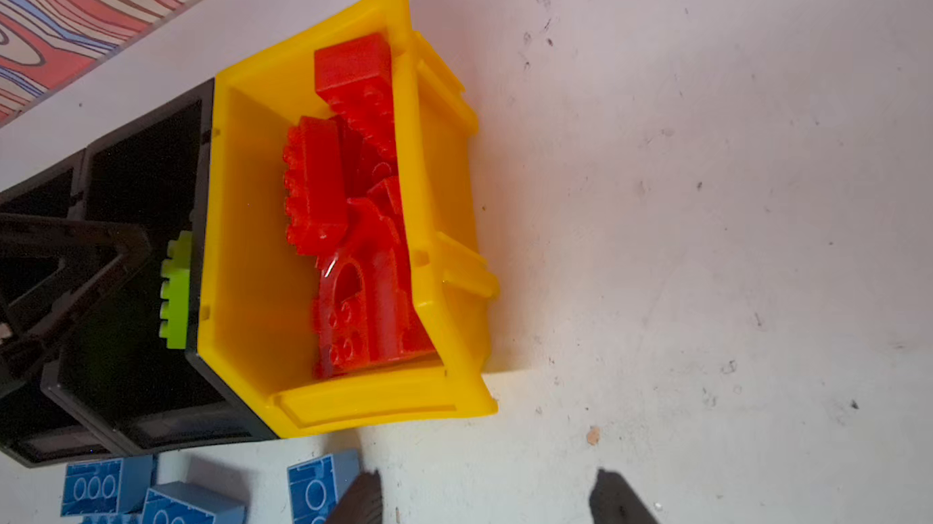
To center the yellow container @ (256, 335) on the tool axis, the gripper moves 10.8 cm left and 5.2 cm down.
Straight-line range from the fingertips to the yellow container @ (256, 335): 16.9 cm.
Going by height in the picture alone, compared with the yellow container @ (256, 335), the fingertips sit lower.
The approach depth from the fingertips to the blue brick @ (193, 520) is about 10.8 cm.
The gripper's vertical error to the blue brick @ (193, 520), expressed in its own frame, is 17.0 cm down.
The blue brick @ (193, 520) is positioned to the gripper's left.
